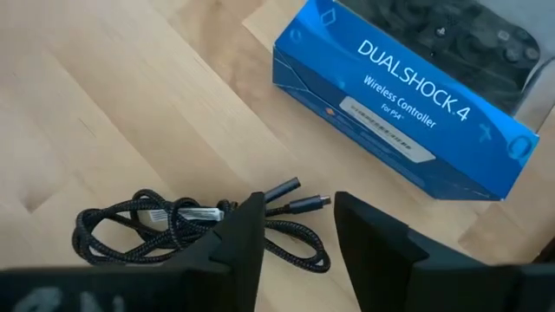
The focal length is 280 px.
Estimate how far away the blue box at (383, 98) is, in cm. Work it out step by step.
Physical size: about 17.0 cm
Edges: (283, 31), (513, 184)
Apparent size = sqrt((513 - 283)^2 + (184 - 31)^2) = 276 px
Distance = focal length * physical size / apparent size = 280 * 17.0 / 276 = 17.2 cm
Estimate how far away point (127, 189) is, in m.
0.225
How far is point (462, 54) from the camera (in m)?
0.196
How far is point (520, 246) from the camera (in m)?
0.221
